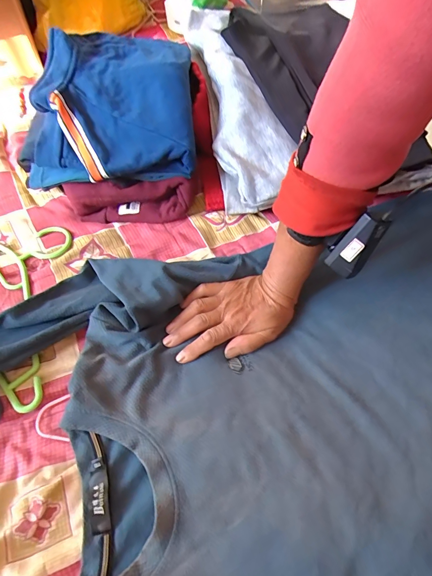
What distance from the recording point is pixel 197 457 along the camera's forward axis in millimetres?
348

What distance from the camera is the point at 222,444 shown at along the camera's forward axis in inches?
13.95

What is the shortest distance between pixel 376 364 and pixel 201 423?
20.8 centimetres

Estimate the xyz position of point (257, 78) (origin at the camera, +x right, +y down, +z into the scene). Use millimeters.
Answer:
(67, -336, 555)

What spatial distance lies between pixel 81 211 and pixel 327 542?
498mm

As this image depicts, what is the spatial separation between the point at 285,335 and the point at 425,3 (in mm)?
324

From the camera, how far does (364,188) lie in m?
0.315

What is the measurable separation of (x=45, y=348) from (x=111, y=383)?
0.092m

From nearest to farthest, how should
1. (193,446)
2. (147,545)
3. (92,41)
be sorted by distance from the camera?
1. (147,545)
2. (193,446)
3. (92,41)

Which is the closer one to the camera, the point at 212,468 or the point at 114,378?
the point at 212,468

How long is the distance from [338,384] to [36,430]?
33.0 cm

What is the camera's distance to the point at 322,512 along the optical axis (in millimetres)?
321

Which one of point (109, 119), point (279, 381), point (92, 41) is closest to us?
point (279, 381)

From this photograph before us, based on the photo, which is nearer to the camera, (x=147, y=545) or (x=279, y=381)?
(x=147, y=545)

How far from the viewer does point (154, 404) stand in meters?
0.377

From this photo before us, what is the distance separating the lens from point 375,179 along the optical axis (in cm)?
31.0

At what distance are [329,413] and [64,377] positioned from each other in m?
0.299

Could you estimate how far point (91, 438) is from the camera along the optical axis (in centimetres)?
35.8

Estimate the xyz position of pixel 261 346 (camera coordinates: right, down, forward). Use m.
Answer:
(0.056, 0.071, 0.423)

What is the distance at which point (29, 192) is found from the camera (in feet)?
1.821

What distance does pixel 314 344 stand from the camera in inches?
16.46

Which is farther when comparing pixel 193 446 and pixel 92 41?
pixel 92 41

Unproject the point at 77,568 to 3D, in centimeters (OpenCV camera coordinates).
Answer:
(-12.2, 24.7, 30.5)
